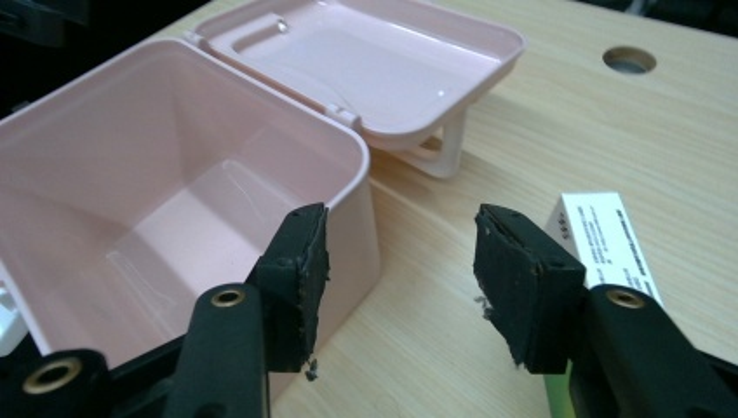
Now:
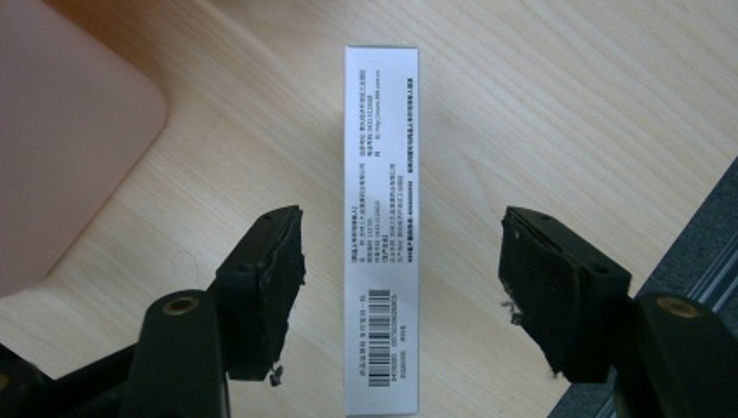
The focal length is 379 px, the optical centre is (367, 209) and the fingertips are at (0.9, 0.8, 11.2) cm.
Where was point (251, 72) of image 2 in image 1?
[441, 242]
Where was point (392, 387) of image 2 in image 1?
out of view
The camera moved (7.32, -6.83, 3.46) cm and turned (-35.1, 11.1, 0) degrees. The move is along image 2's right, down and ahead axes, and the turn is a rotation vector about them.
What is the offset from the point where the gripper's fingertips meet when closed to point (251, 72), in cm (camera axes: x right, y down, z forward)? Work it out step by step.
In image 1: (441, 242)
Lens distortion: small
Without the rotation = (441, 242) rotated by (35.1, -11.1, 0) degrees = (370, -10)
Parallax in x = 370 − 251 = 119 px
Pixels from centre = 370 − 367 = 3 px
Depth = (focal length × move right − pixels from centre × move ahead) / parallax = (379 × 7.32 − 3 × 3.46) / 119 = (2774.28 − 10.38) / 119 = 2763.9 / 119 = 23.2 cm
Right of the camera = (x − centre x) × depth / focal length = (251 − 367) × 23.2 / 379 = -7.1 cm
Down from the camera = (y − centre y) × depth / focal length = (72 − 209) × 23.2 / 379 = -8.4 cm
From the fingertips = (right, down, depth) − fingertips = (-7.1, -8.4, 23.2) − (0.9, 0.8, 11.2) = (-8.0, -9.2, 12.0) cm
Is that point where the fingertips would close? no
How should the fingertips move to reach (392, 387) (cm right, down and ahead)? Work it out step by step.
In image 1: out of view, so can't triangulate
Depth ≈ 14.0 cm
Right of the camera = (x − centre x) × depth / focal length = (392 − 367) × 14.0 / 379 = 0.9 cm
Down from the camera = (y − centre y) × depth / focal length = (387 − 209) × 14.0 / 379 = 6.6 cm
From the fingertips = (right, down, depth) − fingertips = (0.9, 6.6, 14.0) − (0.9, 0.8, 11.2) = (0.0, 5.8, 2.8) cm
Is that point where the fingertips would close? no
